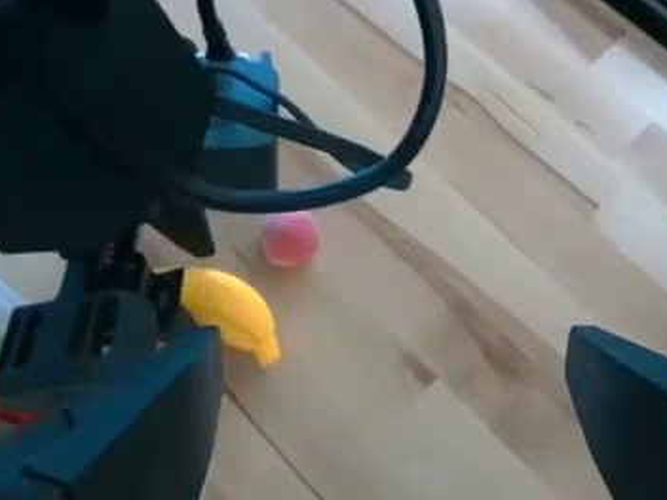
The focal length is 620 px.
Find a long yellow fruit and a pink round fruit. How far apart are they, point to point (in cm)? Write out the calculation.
Long yellow fruit: pixel (225, 303), depth: about 31.2 cm
Pink round fruit: pixel (291, 230), depth: about 33.5 cm
Gap in the image plane: about 4.8 cm
Depth gap = 33.5 - 31.2 = 2.3 cm
Total distance = sqrt(gap in the image plane^2 + depth gap^2) = sqrt(4.8^2 + 2.3^2) = 5.3 cm
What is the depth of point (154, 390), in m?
0.078
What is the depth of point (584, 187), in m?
0.378
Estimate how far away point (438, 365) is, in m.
0.336
